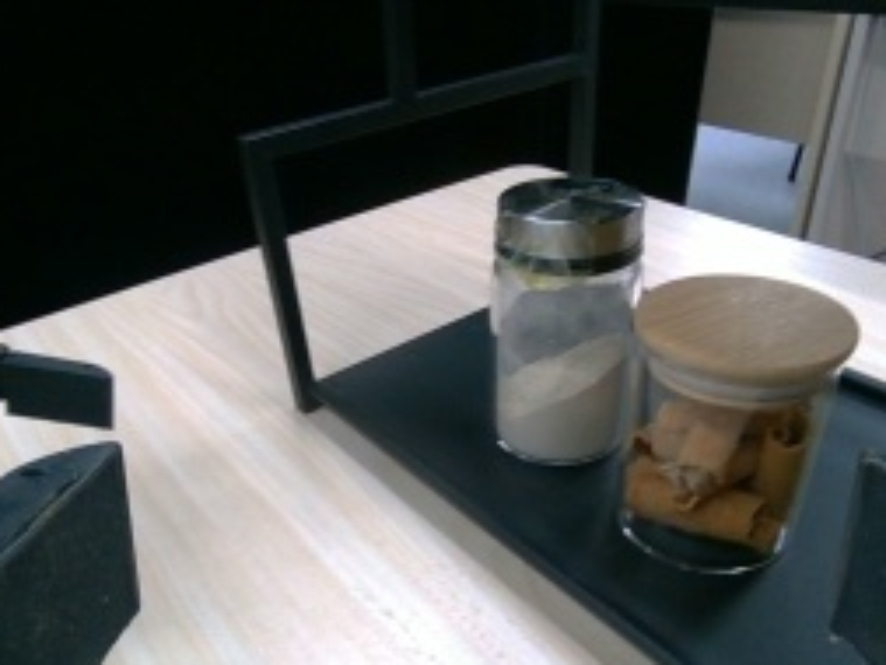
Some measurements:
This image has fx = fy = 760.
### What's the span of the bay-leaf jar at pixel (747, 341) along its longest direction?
11.9 cm

